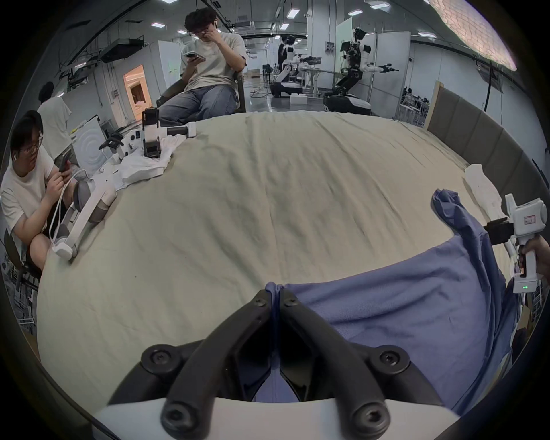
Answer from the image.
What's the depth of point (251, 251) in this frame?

approx. 193 millimetres

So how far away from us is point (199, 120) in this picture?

approx. 692 millimetres

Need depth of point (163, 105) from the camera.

approx. 635 millimetres

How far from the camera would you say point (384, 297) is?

approx. 138 millimetres

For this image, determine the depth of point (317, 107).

approx. 2341 millimetres

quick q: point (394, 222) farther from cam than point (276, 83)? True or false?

false

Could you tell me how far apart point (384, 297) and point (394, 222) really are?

approx. 131 millimetres

